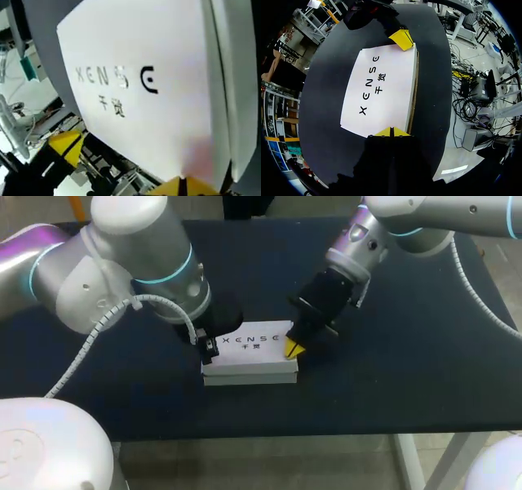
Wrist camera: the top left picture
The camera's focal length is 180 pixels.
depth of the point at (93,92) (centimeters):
15.8
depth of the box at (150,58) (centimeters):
8.4
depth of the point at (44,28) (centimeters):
40.9
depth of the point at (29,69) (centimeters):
234.8
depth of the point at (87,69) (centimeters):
14.9
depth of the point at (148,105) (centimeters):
9.9
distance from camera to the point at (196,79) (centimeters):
6.8
